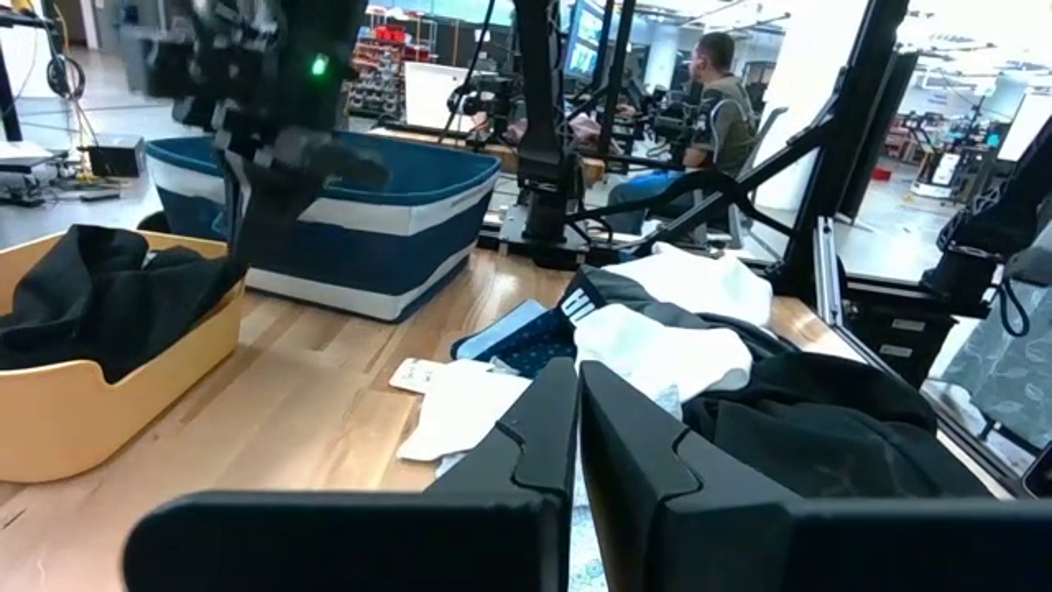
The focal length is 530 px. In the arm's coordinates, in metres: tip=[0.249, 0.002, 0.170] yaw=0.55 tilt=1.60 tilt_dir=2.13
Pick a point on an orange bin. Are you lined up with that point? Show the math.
Orange bin: pixel (148, 395)
Going straight down, the gripper lands: below the picture
Error right in the picture ≈ -0.237 m
Error up in the picture ≈ 0.202 m
Picture right, in the arm's axes = (cos(yaw), sin(yaw)) = (cos(0.55), sin(0.55)) = (0.853, 0.523)
Picture up, in the arm's axes = (-sin(yaw), cos(yaw)) = (-0.523, 0.853)
Move = error right × picture right + error up × picture up = -0.237 × (0.853, 0.523) + 0.202 × (-0.523, 0.853) = (-0.308, 0.048) m
Goal = tip + move = (0.249, 0.002) + (-0.308, 0.048) = (-0.059, 0.050) m
Distance to move = √((-0.308)² + 0.048²) = 0.312 m
Lined up (within 0.02 m)? 0.312 ≥ 0.02, so no
